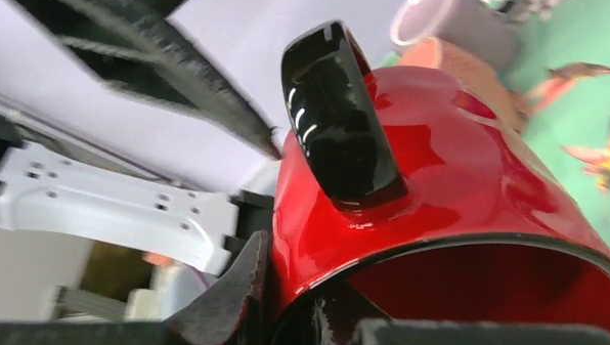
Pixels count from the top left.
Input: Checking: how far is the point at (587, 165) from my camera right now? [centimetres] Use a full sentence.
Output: Measured from the camera, the point at (587, 165) is 32.8 centimeters away.
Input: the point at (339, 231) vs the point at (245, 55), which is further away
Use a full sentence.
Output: Given the point at (339, 231) and the point at (245, 55), the farther one from the lens is the point at (245, 55).
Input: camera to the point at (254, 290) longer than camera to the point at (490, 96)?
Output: No.
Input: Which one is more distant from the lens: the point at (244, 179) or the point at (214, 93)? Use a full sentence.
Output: Of the point at (244, 179) and the point at (214, 93), the more distant from the viewpoint is the point at (244, 179).
